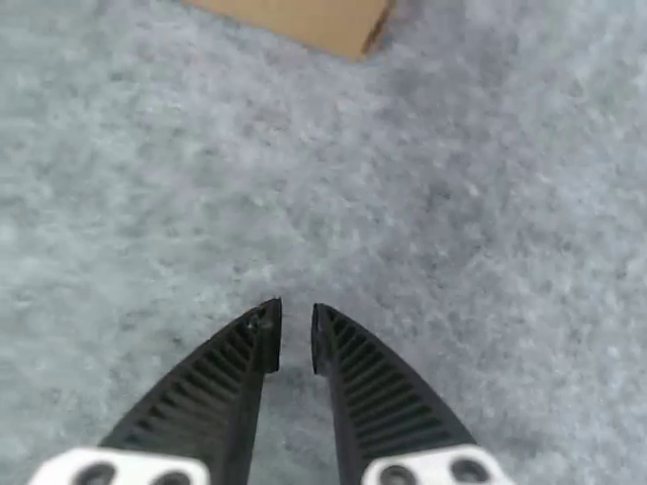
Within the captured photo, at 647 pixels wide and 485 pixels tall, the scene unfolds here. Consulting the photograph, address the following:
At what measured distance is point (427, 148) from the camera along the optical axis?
149 mm

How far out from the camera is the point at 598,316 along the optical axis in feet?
0.51

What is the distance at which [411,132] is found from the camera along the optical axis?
149mm

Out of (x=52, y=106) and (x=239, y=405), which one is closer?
(x=239, y=405)

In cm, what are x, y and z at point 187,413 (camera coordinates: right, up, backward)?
(-2.7, -3.2, -8.7)

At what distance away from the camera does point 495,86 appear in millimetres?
154

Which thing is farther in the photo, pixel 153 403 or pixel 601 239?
pixel 601 239

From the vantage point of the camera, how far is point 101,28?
0.14 metres

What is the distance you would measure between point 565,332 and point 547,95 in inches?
3.19

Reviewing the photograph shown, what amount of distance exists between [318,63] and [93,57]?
0.219 ft

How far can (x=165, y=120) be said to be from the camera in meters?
0.14

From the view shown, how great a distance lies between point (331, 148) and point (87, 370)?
9.6 cm

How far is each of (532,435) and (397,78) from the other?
0.12 metres

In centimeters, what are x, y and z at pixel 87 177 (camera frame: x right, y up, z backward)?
(-7.1, 1.9, -13.2)

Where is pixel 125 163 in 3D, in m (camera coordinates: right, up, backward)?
(-0.060, 0.023, -0.134)

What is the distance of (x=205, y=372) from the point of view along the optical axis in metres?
0.10

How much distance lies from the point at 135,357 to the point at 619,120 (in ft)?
0.58

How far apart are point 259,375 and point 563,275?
4.25 inches

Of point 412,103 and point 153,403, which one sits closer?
point 153,403

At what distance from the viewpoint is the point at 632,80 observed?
0.16 metres

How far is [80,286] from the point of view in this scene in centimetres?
13.0
